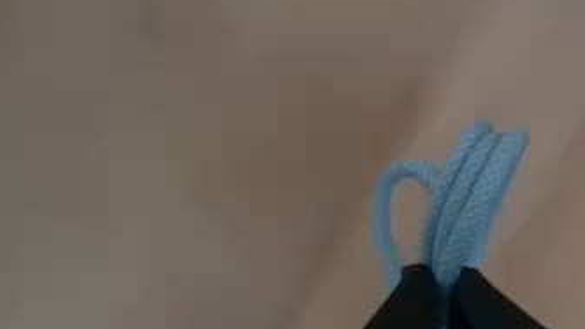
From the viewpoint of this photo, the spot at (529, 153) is 17 cm away.
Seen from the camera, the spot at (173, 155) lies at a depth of 15 cm.
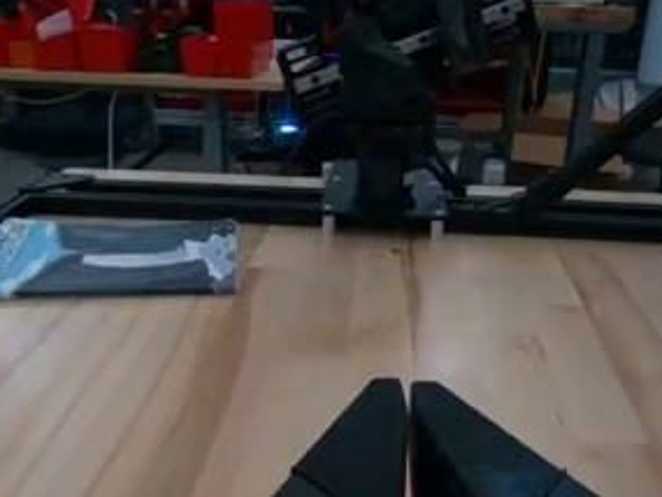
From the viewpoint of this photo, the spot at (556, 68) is 342 cm away.
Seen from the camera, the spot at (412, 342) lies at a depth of 53 cm.
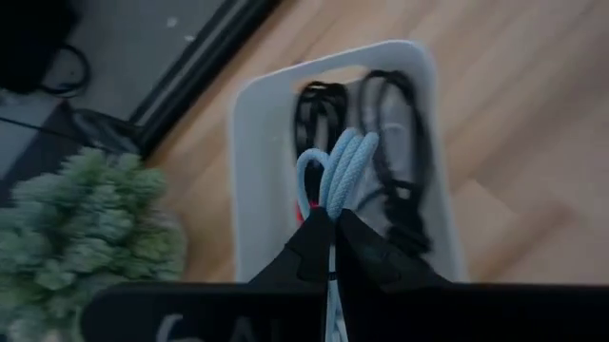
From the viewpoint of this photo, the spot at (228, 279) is 28 cm away.
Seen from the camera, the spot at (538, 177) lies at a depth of 22 cm.
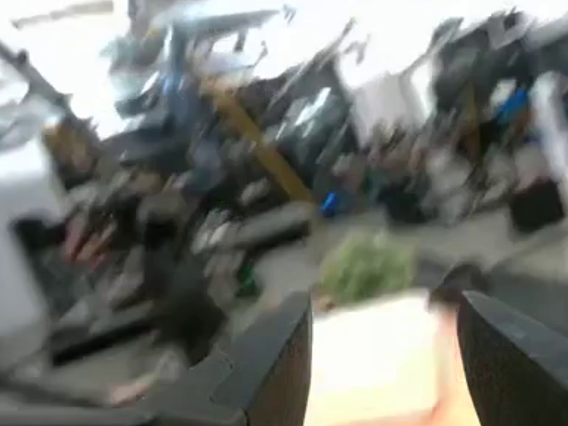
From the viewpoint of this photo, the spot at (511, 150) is 467 cm away.
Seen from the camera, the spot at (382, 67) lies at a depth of 512 cm.
